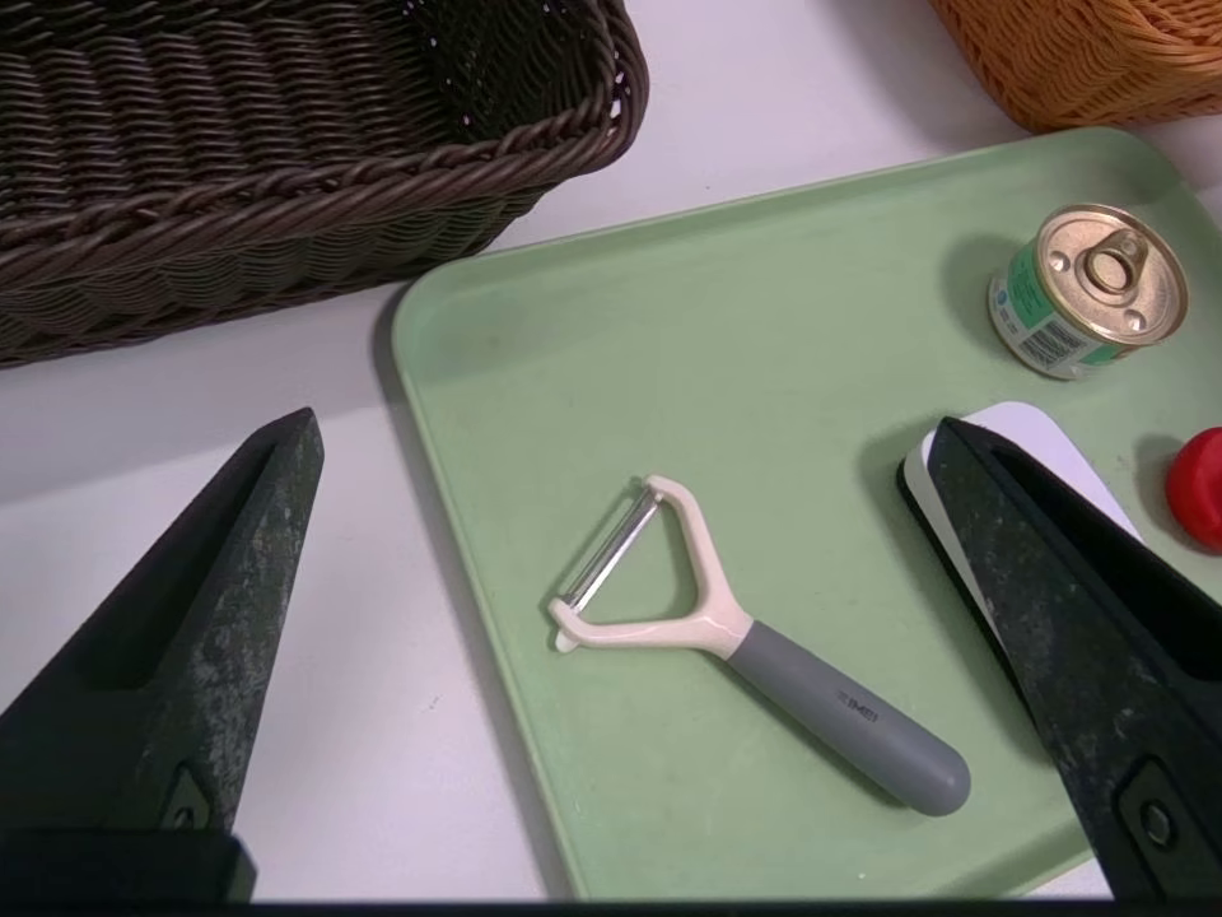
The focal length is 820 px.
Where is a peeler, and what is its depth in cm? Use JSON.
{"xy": [901, 755], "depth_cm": 25.5}
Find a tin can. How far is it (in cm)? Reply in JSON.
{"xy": [1088, 291], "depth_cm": 32.2}
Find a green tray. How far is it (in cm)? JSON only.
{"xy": [732, 348], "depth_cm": 32.7}
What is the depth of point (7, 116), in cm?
30.3
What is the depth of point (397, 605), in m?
0.272
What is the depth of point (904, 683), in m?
0.285
